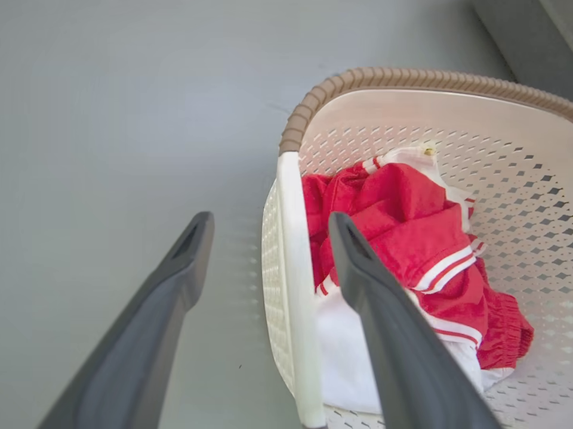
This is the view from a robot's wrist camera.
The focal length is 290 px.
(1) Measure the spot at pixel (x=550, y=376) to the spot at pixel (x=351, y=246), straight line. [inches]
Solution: Roughly 10.0 inches
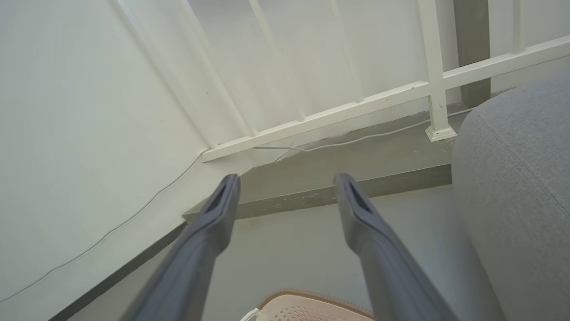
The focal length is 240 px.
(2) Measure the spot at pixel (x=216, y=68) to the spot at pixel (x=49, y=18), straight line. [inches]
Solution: Roughly 20.0 inches
